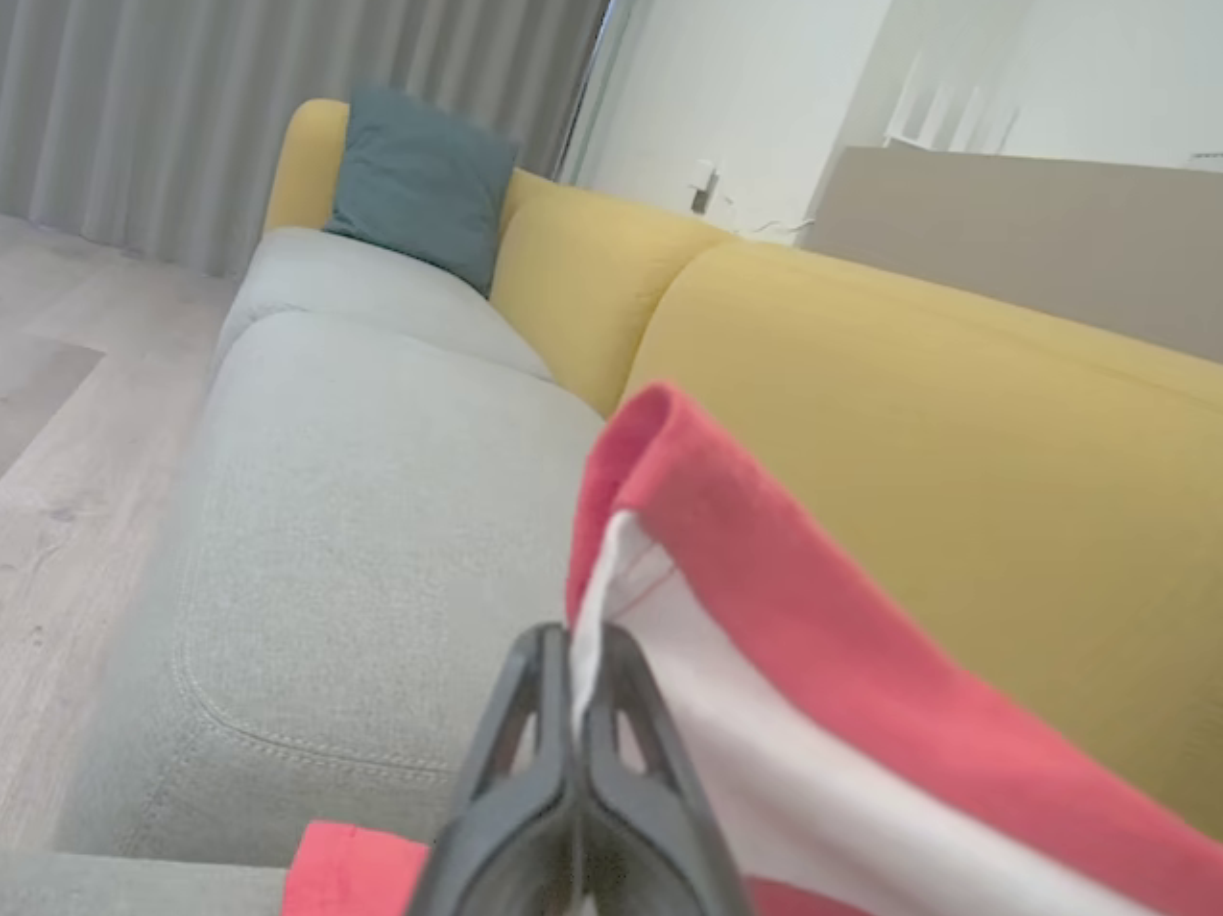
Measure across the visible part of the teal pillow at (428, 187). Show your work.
Real size: about 43.7 cm
Endpoints: (343, 153), (500, 216)
Size in pixels = sqrt((500 - 343)^2 + (216 - 153)^2) = 169 px
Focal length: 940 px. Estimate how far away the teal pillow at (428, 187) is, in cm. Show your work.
Distance from the camera = focal length * real size / size in pixels = 940 * 43.7 / 169 = 243.1 cm
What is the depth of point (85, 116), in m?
3.02
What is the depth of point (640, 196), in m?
2.61
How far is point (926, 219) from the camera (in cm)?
143.1
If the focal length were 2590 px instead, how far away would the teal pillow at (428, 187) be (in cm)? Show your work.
Distance from the camera = focal length * real size / size in pixels = 2590 * 43.7 / 169 = 669.7 cm
